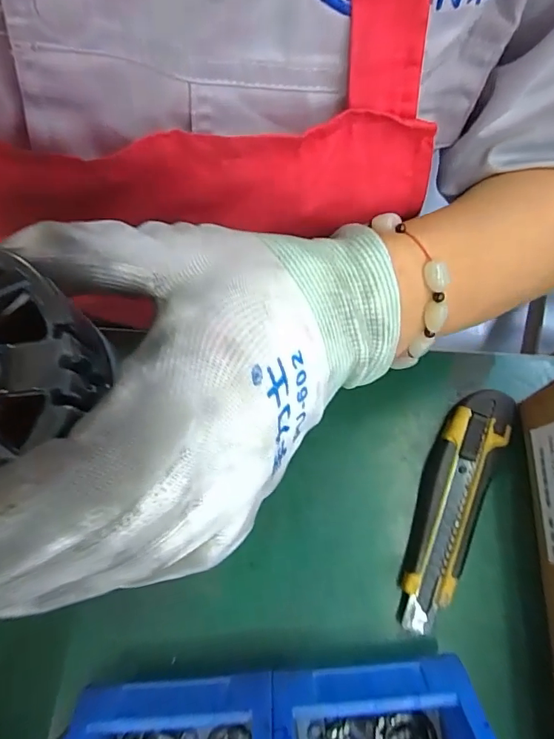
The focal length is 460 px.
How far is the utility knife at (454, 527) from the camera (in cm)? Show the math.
Opposite edges: (490, 390), (405, 630)
Physical size across the view ≈ 16.8 cm
Size in the image = √((490 - 405)² + (630 - 390)²) = 255 px
Distance = focal length × physical size / size in the image = 460 × 16.8 / 255 = 30.3 cm
